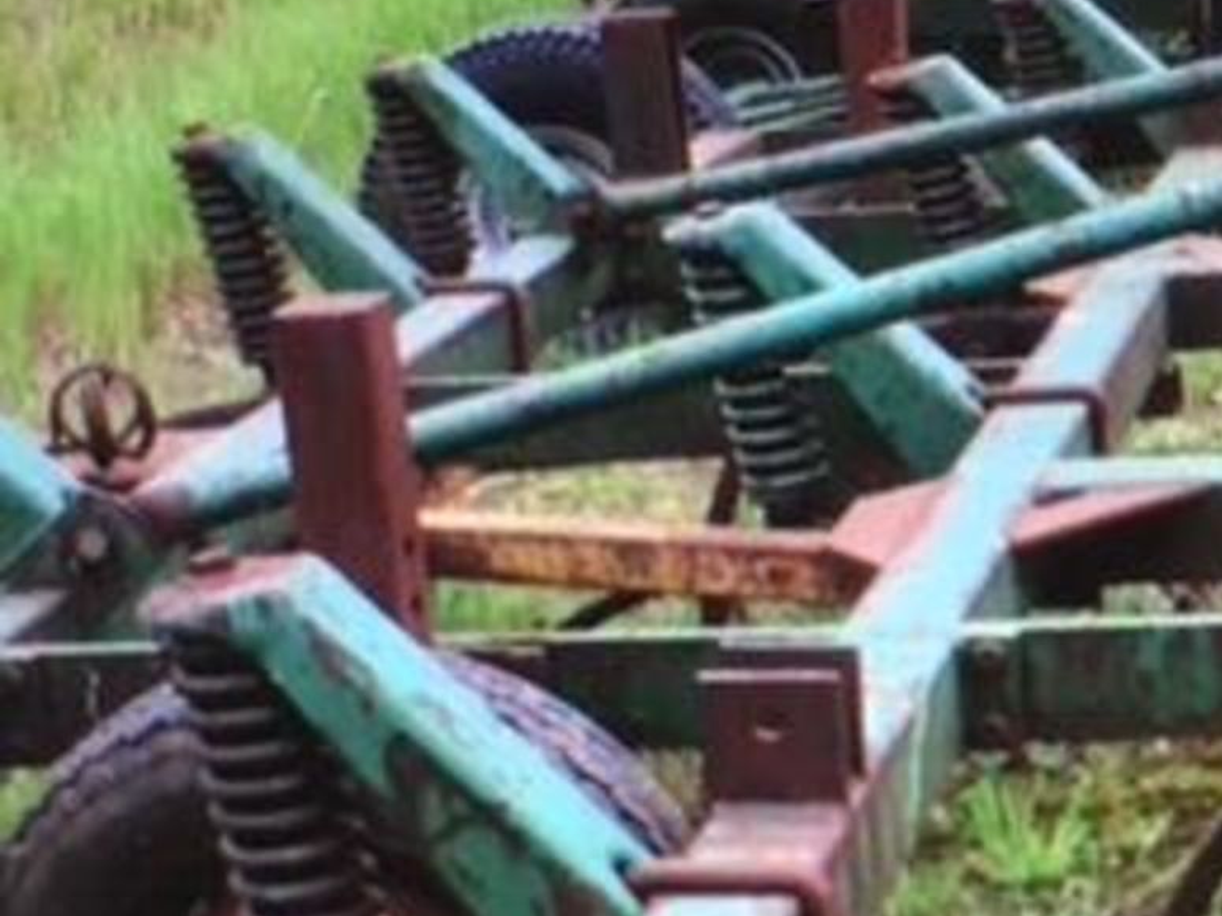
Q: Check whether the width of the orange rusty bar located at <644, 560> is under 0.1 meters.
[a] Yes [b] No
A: a
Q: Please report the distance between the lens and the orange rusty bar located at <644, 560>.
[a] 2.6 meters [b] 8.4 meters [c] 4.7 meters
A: c
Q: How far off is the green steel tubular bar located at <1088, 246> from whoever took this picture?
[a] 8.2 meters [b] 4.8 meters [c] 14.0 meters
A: b
